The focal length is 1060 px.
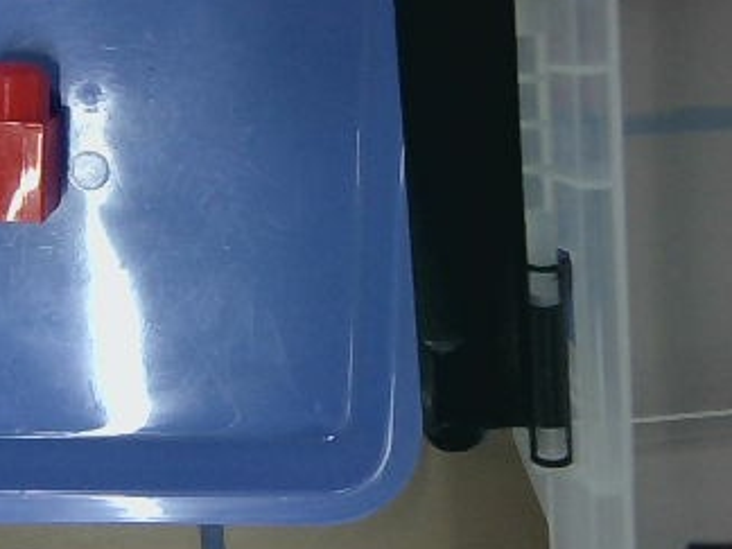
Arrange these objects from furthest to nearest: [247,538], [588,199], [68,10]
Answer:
1. [247,538]
2. [68,10]
3. [588,199]

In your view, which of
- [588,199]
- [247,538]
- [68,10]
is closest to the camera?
[588,199]

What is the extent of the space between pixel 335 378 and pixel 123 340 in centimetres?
9.0

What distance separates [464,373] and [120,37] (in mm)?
203

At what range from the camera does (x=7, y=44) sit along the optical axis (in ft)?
1.30

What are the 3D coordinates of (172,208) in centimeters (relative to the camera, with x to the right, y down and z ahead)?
(-7.8, -2.6, 42.3)

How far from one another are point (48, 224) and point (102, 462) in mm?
100

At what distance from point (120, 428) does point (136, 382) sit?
0.070 feet

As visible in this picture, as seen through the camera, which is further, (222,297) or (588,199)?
(222,297)

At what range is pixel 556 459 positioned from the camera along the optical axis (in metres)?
0.29

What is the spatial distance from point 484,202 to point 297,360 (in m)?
0.19

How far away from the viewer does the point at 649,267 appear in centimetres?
43.9

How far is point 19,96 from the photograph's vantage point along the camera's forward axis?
1.257 ft

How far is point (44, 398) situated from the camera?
44.1 cm

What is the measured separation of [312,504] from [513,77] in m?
0.22

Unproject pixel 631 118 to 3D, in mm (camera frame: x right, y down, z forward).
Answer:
(104, -62, 422)

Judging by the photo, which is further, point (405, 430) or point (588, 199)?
point (405, 430)

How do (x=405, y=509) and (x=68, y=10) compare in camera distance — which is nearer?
(x=68, y=10)

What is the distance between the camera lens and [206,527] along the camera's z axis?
452 millimetres

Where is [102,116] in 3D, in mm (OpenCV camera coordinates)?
(-104, -62, 409)

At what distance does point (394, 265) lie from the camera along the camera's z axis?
42.6cm

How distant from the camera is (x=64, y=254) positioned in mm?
424

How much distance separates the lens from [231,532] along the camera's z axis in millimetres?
455
